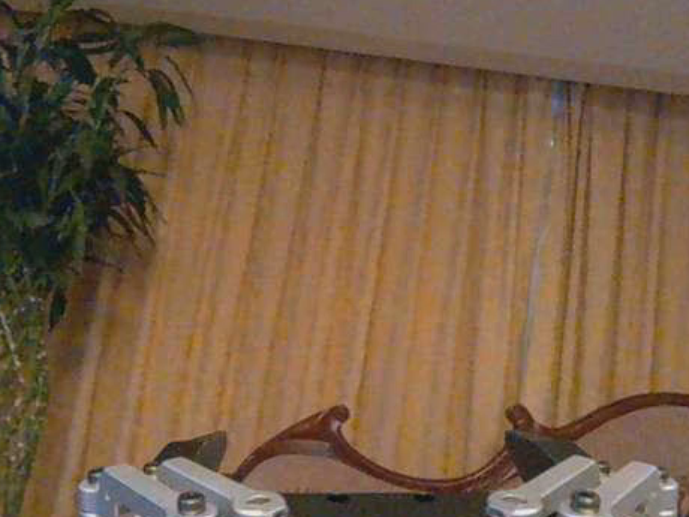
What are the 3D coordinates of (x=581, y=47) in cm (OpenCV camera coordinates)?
(86.8, -77.0, 221.9)

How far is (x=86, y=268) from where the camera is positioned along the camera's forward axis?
7.760 ft

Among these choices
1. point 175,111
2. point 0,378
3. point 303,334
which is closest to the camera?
point 0,378

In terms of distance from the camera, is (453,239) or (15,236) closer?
(15,236)

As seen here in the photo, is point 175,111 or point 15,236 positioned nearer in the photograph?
point 15,236

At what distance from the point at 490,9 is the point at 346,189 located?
844 millimetres

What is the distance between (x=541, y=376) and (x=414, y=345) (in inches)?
20.39

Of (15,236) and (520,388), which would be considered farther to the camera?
(520,388)

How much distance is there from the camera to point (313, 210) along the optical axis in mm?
2454

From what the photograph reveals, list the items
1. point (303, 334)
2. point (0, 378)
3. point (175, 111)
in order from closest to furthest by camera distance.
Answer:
1. point (0, 378)
2. point (175, 111)
3. point (303, 334)

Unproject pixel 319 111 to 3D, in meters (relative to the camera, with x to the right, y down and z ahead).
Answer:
(-0.105, -0.616, 2.538)

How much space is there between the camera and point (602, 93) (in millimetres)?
2577

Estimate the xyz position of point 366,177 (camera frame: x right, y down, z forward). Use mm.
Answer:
(89, -332, 2480)

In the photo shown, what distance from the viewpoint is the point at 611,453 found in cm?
171.2

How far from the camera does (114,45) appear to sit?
206.3cm

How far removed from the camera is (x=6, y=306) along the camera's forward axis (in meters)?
1.705

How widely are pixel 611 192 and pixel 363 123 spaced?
42.39 inches

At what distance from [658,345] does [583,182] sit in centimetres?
73.5

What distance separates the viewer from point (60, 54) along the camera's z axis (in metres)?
1.914

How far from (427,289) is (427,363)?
0.296 m

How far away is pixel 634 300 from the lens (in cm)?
239.9

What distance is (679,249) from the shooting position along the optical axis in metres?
2.441

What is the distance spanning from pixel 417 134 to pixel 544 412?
1.245 m
